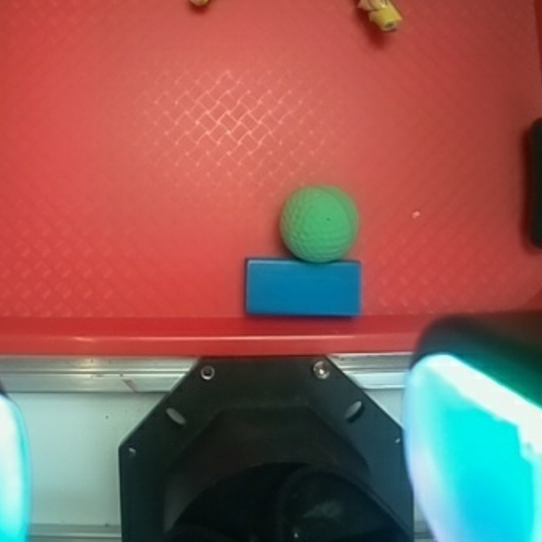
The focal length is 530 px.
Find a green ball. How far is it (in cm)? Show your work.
Location: (318, 223)
Endpoints: (280, 224), (358, 224)
Apparent span = 358 - 280 = 78 px
True span: about 4.2 cm
Distance from the camera = focal length * true span / apparent span = 530 * 4.2 / 78 = 28.5 cm
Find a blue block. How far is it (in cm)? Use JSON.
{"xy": [302, 288], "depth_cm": 28.4}
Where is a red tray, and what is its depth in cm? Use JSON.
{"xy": [55, 136], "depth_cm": 30.0}
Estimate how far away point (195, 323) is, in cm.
28.9
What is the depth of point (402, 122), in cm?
30.3
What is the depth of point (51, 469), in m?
0.29
